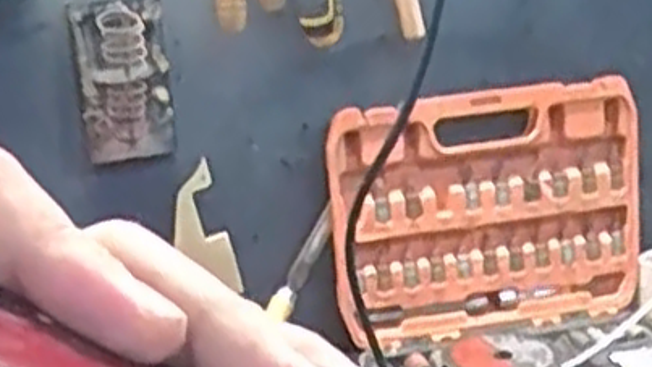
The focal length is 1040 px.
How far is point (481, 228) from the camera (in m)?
0.80
